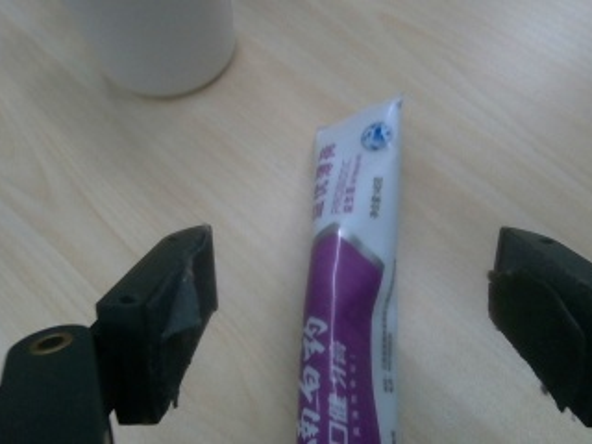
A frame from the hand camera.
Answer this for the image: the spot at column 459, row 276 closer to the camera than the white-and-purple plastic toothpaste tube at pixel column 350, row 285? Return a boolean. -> False
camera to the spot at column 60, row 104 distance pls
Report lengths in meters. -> 0.204 m
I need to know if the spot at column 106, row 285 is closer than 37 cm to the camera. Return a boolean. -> True
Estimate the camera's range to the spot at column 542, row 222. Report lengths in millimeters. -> 172 mm
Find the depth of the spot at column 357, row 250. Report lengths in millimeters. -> 139 mm
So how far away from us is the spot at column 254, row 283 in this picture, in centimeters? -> 16.2 cm
